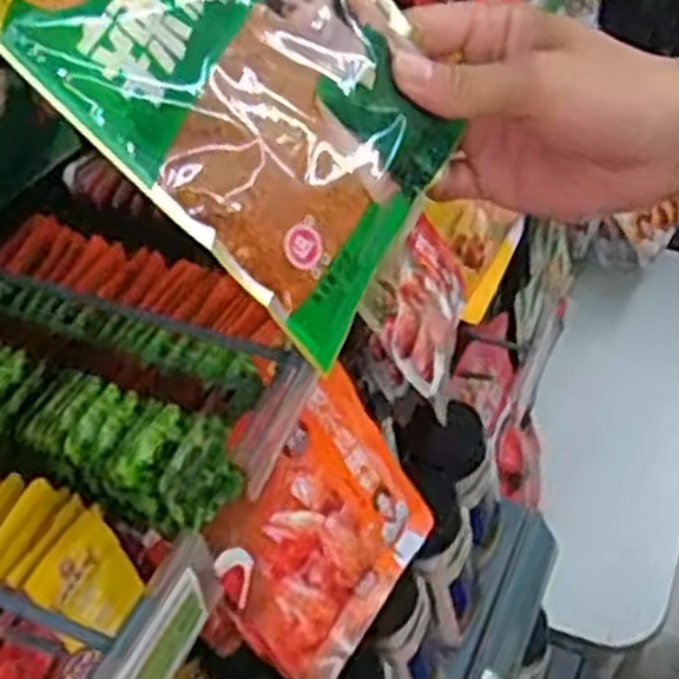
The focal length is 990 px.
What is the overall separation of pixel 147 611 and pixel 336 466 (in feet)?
0.538

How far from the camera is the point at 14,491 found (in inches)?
18.05

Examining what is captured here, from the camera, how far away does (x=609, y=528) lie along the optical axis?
0.964m

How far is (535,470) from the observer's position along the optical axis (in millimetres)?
976

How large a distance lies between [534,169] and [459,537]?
12.63 inches

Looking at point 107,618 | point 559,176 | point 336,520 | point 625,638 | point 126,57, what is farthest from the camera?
point 625,638

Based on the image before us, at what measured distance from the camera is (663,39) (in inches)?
43.15

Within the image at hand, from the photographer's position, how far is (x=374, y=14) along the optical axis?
373 mm

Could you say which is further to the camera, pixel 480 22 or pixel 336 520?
pixel 336 520

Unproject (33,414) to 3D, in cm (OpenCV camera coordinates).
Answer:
(-14.0, 3.3, 47.5)

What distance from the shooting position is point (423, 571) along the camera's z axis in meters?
0.646

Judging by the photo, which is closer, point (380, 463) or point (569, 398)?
point (380, 463)

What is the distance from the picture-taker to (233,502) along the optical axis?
491 millimetres

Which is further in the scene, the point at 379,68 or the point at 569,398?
the point at 569,398

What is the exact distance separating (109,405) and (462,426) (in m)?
0.271

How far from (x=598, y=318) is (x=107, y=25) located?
2.427 ft

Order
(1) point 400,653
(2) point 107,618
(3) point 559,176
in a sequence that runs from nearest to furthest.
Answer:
(3) point 559,176 < (2) point 107,618 < (1) point 400,653

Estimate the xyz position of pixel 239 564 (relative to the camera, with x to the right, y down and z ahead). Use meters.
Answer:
(-0.046, 0.106, 0.487)

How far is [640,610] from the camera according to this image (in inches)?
37.09

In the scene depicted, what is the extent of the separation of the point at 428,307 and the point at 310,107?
30.4cm

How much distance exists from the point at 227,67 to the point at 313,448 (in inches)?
9.52

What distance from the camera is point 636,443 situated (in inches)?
37.96

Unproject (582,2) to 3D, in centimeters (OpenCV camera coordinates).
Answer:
(23.6, -32.7, 92.3)
